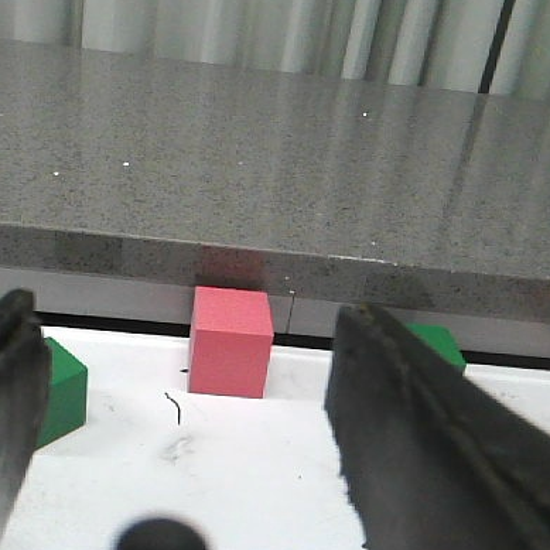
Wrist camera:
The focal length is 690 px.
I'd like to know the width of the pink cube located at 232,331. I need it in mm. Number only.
61
